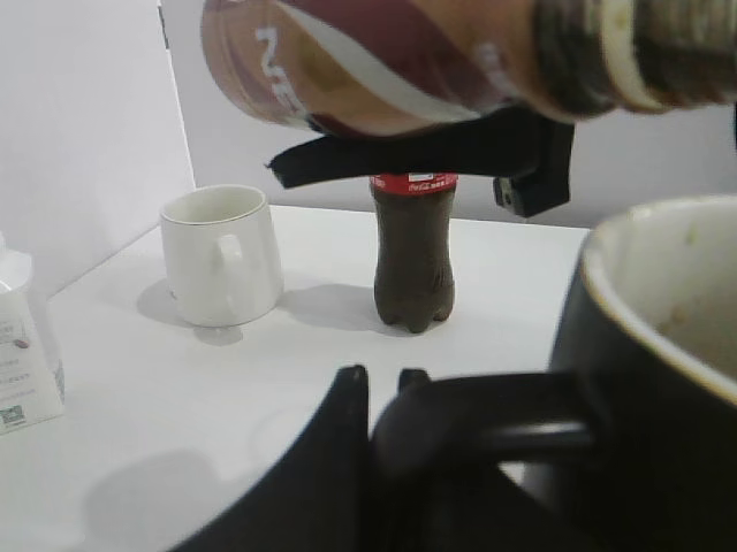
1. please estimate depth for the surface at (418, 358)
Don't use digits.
four hundred two millimetres
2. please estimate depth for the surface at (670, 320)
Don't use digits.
one hundred fifteen millimetres
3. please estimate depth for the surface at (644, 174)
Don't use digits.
five hundred seventy-eight millimetres
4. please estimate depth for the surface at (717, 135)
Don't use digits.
five hundred forty-four millimetres
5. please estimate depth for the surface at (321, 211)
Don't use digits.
six hundred sixty-one millimetres
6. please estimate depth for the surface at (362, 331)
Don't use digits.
four hundred thirty-four millimetres
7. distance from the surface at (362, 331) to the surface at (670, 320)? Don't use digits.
three hundred twenty-eight millimetres
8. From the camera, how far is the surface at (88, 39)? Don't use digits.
five hundred twenty-seven millimetres
